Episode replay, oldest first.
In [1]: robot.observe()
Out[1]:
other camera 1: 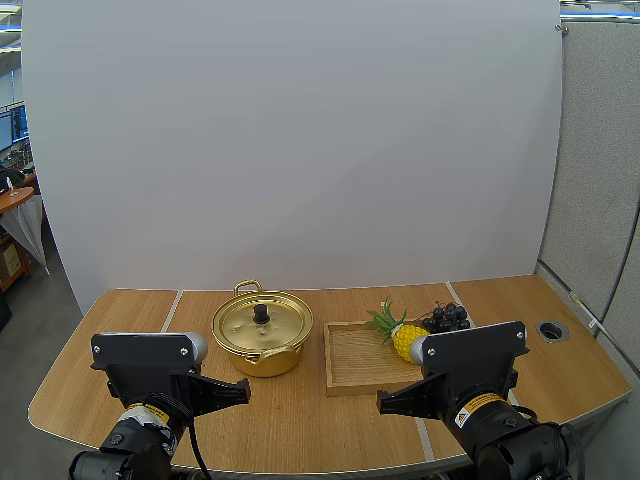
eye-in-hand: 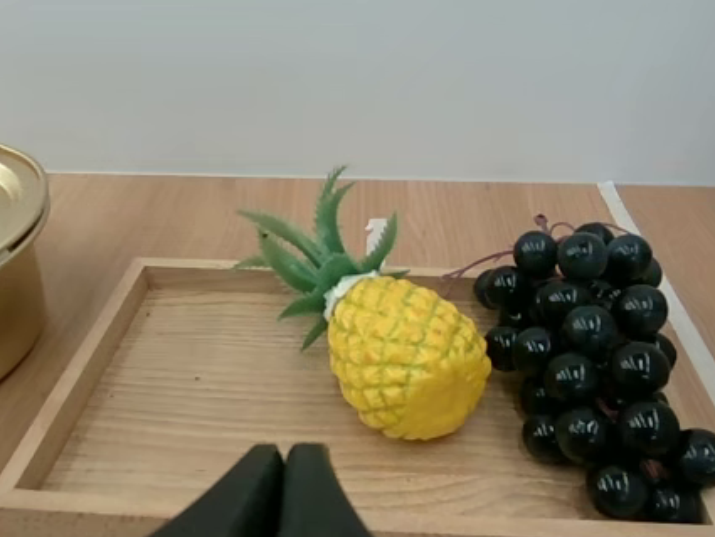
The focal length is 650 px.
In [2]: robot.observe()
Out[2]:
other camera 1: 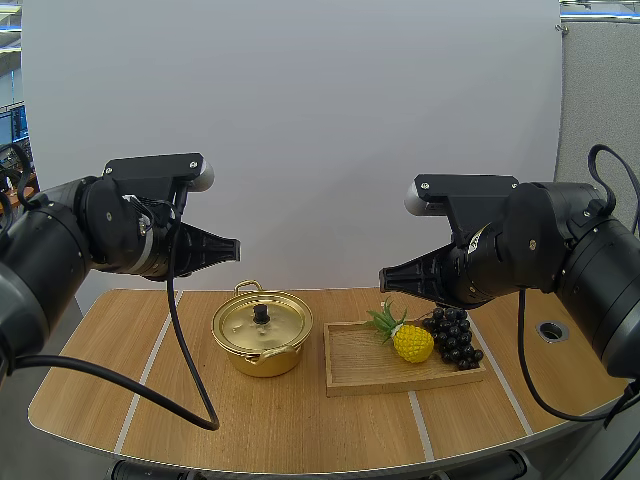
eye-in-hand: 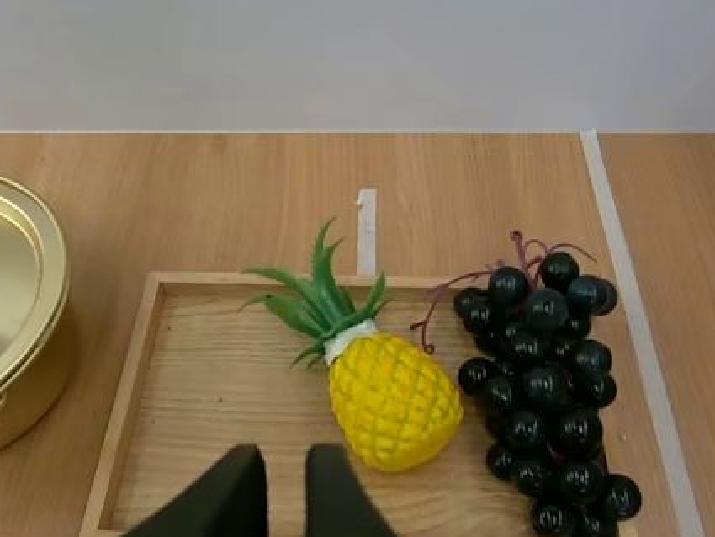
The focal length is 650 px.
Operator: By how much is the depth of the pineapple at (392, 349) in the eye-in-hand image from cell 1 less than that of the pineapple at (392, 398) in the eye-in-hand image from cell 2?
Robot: 58 mm
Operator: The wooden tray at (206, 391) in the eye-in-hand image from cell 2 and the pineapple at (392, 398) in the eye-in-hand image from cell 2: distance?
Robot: ~121 mm
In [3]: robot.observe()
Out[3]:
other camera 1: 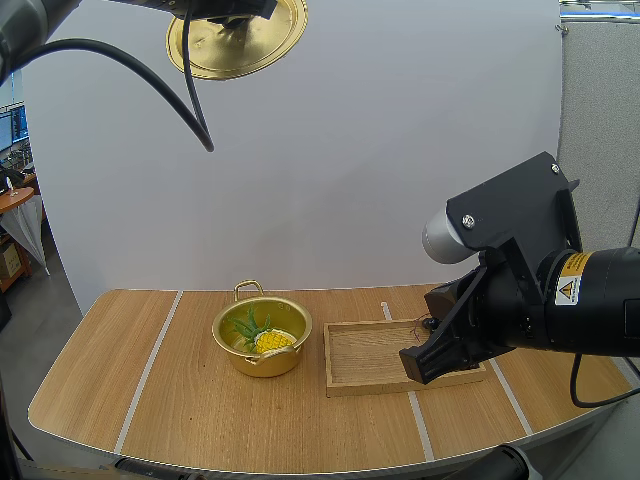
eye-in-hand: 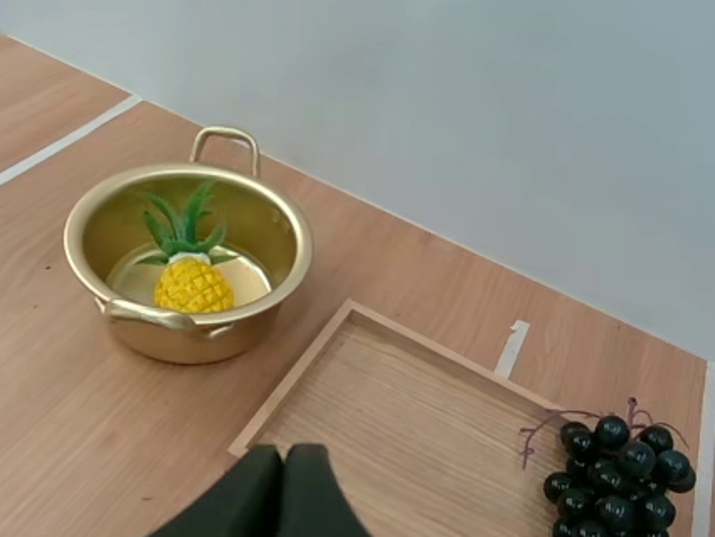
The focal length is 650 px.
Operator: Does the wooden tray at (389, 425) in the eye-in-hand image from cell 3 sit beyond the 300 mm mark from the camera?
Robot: yes
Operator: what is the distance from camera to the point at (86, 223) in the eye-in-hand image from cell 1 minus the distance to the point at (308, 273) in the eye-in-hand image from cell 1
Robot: ~143 mm
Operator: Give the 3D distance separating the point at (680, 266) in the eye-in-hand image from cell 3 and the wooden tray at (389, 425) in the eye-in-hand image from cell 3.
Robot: ~275 mm
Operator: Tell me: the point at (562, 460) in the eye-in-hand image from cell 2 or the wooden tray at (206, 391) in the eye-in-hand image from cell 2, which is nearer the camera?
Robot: the point at (562, 460) in the eye-in-hand image from cell 2
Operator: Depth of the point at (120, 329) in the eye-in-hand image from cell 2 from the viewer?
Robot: ~397 mm
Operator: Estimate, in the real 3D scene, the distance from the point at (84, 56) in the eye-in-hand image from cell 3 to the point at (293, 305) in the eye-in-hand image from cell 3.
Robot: ~386 mm
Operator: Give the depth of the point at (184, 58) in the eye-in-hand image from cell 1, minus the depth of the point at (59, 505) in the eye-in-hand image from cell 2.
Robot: 108 mm
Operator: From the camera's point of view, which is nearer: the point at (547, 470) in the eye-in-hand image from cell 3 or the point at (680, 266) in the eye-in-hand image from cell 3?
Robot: the point at (547, 470) in the eye-in-hand image from cell 3
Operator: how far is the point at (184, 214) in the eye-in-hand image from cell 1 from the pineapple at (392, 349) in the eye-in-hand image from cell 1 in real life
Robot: ~254 mm
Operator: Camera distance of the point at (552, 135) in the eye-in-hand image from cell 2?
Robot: ~486 mm
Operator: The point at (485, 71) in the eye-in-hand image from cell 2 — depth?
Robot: ~447 mm
